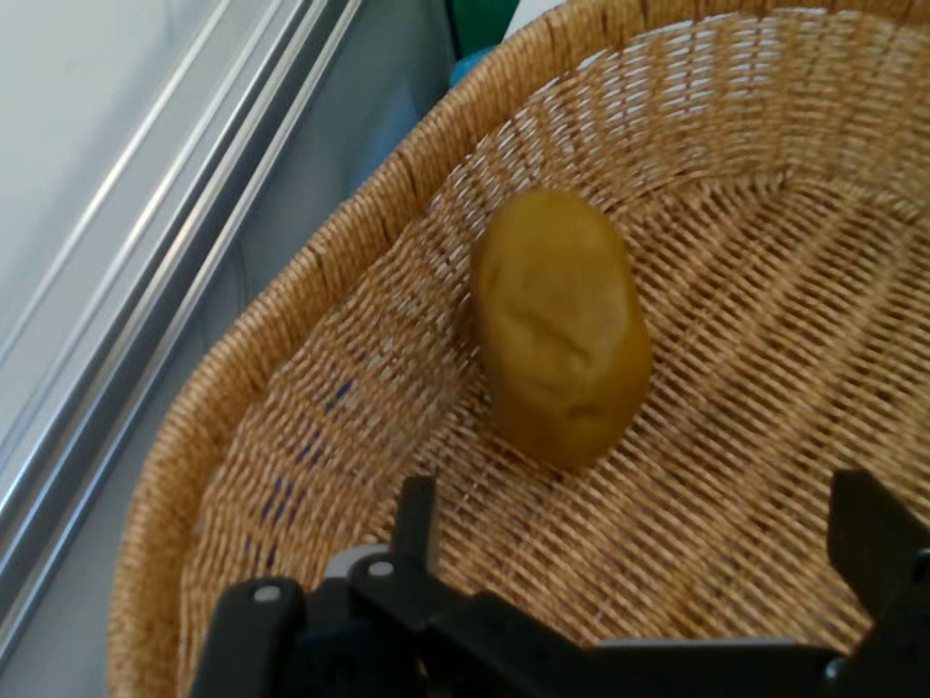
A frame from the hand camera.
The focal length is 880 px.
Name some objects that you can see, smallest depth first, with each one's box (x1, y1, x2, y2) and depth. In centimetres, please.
- brown potato: [472, 190, 651, 465], 25.9 cm
- brown wicker basket: [109, 0, 930, 697], 33.9 cm

